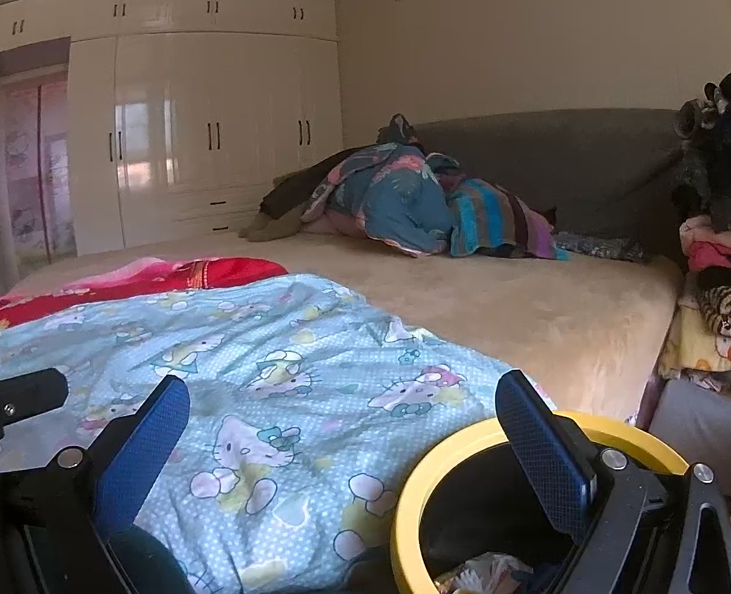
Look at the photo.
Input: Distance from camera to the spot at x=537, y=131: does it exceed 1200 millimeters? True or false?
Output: True
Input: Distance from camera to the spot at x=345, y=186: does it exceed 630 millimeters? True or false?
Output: True
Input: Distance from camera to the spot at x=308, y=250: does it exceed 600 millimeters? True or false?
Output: True
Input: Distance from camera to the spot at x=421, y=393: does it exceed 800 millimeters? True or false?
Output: False
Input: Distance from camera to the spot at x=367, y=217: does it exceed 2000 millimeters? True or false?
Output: False
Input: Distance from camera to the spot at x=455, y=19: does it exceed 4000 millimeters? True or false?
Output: False
